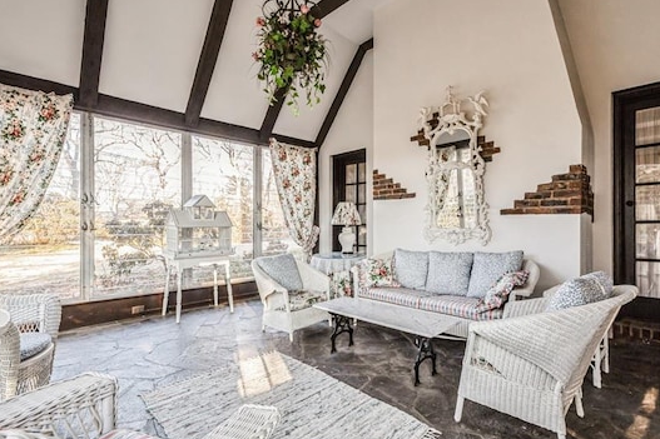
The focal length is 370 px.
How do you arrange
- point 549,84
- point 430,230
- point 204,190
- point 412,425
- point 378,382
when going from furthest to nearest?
point 204,190
point 430,230
point 549,84
point 378,382
point 412,425

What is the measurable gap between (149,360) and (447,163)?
11.6 feet

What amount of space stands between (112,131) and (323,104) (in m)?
3.04

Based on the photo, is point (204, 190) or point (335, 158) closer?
point (204, 190)

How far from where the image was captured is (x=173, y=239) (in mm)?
4666

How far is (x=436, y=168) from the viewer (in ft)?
13.8

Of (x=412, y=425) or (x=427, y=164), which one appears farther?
(x=427, y=164)

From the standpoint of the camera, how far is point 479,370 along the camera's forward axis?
202cm

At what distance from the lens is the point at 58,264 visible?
419cm

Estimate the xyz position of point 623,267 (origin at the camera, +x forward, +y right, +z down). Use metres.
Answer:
(3.60, 3.02, 0.49)

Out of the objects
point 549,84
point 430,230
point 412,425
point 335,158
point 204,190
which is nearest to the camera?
point 412,425

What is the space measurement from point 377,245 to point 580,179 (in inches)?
94.4

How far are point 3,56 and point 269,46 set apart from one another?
9.59 ft

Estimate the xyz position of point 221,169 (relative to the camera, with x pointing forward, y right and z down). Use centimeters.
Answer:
(554, -159, -73)

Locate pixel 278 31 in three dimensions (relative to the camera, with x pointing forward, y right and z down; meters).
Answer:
(2.82, -0.38, -1.40)

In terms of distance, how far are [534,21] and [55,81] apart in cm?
500

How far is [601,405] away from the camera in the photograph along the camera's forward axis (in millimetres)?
2203

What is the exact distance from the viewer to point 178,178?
5.11m

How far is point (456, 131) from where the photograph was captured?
160 inches

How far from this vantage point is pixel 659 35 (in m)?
3.34

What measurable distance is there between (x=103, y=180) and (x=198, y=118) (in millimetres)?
1440

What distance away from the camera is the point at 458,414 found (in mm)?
2085

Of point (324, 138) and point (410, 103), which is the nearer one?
point (410, 103)
